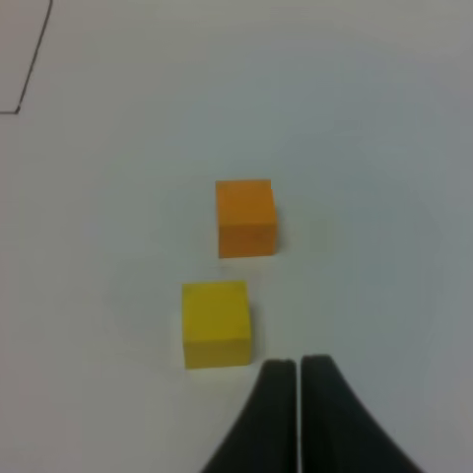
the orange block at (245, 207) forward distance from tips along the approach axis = 11.5 inches
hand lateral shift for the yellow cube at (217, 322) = left 1.2 inches
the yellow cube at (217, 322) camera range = 14.1 inches
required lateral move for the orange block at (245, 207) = left
